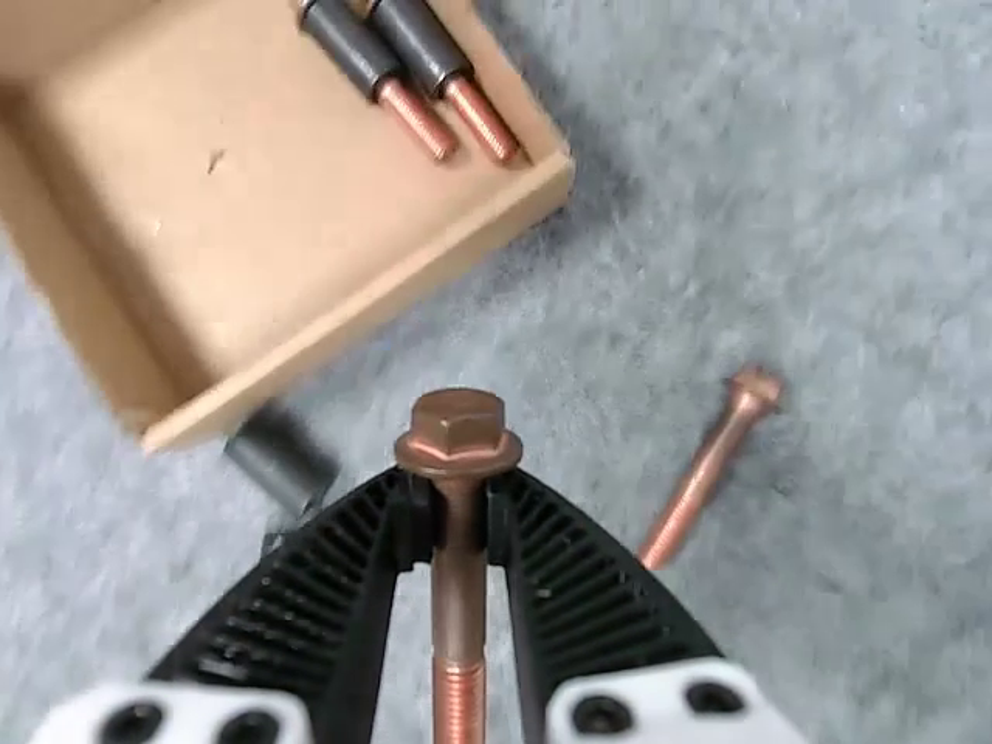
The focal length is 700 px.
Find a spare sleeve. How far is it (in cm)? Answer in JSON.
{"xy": [278, 459], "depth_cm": 25.0}
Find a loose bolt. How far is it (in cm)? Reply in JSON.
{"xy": [707, 462], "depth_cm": 23.3}
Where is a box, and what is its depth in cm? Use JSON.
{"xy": [372, 295], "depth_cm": 21.4}
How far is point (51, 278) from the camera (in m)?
0.241
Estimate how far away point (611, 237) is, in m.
0.243
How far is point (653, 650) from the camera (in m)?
0.086
